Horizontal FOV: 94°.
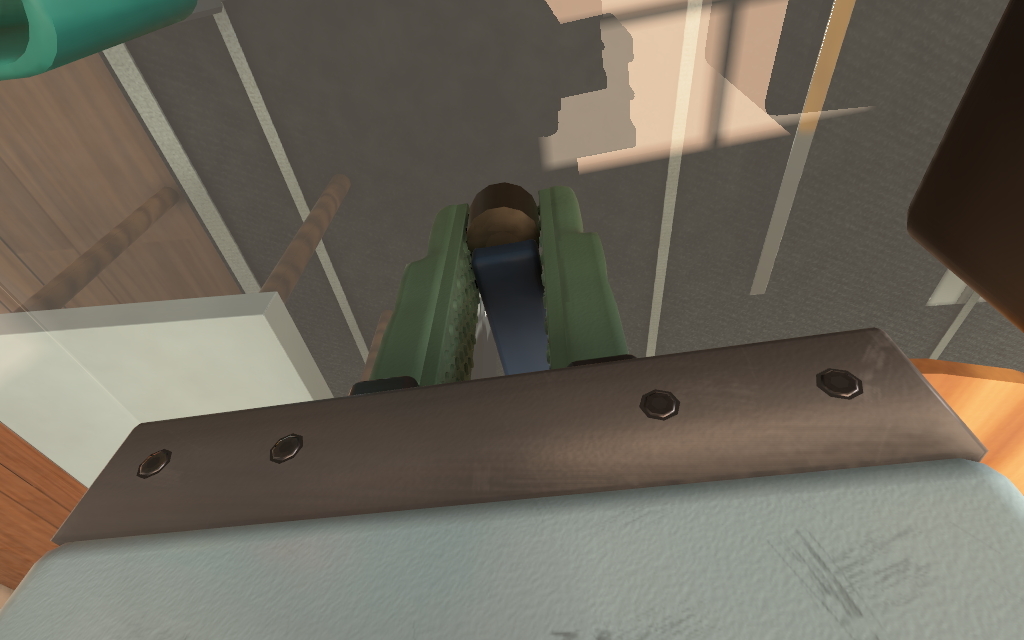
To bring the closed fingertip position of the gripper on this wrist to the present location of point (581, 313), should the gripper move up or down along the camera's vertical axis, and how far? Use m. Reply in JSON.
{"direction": "down", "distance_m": 0.028}

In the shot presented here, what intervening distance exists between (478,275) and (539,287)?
0.055 ft

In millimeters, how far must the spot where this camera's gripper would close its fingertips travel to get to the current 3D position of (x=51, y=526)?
2674

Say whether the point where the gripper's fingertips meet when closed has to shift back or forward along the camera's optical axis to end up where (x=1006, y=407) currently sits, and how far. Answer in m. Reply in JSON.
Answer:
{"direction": "forward", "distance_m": 0.047}

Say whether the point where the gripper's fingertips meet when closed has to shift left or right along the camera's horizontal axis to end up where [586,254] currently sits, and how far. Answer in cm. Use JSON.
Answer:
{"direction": "right", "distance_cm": 1.8}

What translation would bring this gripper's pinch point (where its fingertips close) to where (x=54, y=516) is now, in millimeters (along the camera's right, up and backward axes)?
(-1762, -787, -1706)

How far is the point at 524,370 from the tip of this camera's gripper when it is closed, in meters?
0.05

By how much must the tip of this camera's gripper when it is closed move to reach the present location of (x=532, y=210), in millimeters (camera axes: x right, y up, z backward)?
(6, 0, 20)

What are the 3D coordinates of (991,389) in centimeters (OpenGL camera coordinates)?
(18.9, -2.7, -19.0)

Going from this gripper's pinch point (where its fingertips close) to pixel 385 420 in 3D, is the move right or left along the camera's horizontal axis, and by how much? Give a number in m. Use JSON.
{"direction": "left", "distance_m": 0.017}

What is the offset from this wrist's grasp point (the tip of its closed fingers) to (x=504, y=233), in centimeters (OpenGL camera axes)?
(-0.1, -0.7, 2.4)

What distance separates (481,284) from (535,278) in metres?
0.01

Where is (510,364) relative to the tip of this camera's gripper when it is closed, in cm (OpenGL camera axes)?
(0.0, -4.4, 0.0)

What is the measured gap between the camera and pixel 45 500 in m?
1.77

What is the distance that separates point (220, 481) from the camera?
6.4 centimetres

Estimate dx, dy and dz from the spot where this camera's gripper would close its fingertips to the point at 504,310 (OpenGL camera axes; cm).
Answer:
(-0.1, -2.7, 1.4)

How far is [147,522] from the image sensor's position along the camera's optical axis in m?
0.06

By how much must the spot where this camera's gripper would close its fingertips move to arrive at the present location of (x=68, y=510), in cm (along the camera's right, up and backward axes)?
(-167.9, -75.1, -167.5)

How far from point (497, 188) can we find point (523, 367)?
0.06m

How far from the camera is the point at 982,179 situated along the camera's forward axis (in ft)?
0.37
